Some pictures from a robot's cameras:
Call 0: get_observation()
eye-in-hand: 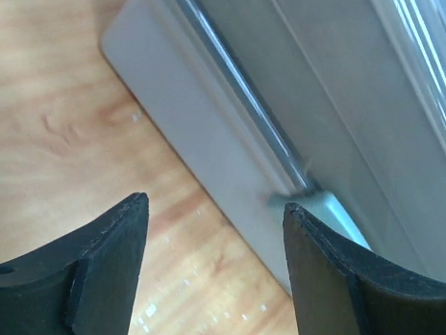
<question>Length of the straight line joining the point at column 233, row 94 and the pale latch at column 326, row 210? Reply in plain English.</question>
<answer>The Euclidean distance from the point at column 233, row 94 to the pale latch at column 326, row 210 measures 91mm.</answer>
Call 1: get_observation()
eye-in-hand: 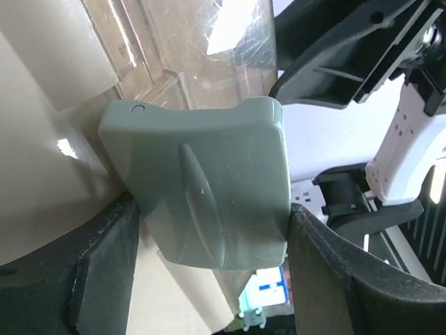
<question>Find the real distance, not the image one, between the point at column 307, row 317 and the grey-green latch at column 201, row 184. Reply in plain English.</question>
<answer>The vector from the point at column 307, row 317 to the grey-green latch at column 201, row 184 has a length of 48mm.</answer>
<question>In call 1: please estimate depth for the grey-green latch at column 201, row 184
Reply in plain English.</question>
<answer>The grey-green latch at column 201, row 184 lies at roughly 113mm from the camera.</answer>
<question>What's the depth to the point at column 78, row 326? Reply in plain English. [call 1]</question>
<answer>The depth of the point at column 78, row 326 is 76mm.</answer>
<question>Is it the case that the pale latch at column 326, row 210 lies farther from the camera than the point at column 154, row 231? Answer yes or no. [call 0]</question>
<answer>no</answer>
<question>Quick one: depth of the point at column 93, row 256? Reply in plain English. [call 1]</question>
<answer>The z-distance from the camera to the point at column 93, row 256 is 86mm.</answer>
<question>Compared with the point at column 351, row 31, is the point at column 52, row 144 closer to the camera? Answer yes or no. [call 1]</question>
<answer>yes</answer>
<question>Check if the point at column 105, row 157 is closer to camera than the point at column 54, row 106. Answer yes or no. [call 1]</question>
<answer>no</answer>
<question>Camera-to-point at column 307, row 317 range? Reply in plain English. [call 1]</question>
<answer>The distance between the lens and the point at column 307, row 317 is 104mm.</answer>
